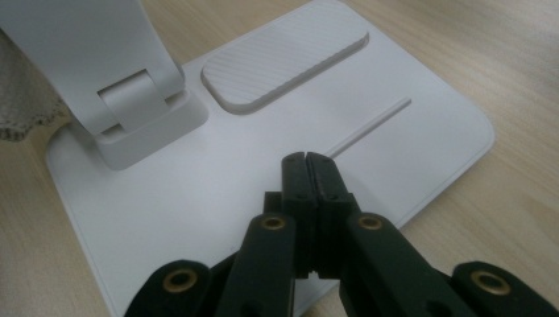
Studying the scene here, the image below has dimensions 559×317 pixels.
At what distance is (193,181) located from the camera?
0.12 metres

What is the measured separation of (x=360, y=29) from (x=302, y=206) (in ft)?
0.39

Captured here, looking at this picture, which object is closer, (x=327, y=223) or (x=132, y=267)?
(x=327, y=223)

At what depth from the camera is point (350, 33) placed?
151mm

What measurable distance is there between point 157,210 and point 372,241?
8.4 cm

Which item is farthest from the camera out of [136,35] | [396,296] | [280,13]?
[280,13]

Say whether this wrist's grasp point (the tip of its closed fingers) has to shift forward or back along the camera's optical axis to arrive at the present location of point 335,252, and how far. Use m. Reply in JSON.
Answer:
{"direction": "back", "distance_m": 0.037}

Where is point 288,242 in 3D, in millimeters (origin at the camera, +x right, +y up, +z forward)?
(2, -18, 62)

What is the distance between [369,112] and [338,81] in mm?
23

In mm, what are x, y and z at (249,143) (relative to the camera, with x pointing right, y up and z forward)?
(-13, 7, 125)

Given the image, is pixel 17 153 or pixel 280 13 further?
pixel 280 13

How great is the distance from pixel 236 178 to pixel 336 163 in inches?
1.67

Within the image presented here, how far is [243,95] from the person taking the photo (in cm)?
13.3

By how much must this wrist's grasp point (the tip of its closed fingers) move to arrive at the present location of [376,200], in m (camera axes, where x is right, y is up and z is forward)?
(0.030, -0.010, 0.002)

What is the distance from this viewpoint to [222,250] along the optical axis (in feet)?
0.31

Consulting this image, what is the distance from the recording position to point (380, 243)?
0.06 meters

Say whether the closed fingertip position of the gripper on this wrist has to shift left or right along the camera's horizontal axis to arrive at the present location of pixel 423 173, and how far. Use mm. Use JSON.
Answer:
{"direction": "right", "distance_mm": 51}

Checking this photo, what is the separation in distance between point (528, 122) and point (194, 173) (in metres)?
0.17

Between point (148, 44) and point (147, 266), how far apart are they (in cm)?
7.8

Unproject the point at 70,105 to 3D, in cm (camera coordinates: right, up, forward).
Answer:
(-7.0, 1.8, 9.6)

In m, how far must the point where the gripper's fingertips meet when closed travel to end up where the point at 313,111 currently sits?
0.04

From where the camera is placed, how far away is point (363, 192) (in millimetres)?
115

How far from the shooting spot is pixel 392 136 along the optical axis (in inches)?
4.99

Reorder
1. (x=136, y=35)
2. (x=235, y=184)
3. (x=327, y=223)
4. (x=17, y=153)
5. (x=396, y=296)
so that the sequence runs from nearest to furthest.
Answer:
(x=396, y=296) < (x=327, y=223) < (x=136, y=35) < (x=235, y=184) < (x=17, y=153)

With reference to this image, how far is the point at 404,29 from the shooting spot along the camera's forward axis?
182 mm

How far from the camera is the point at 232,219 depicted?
110 mm

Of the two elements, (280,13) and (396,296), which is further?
(280,13)
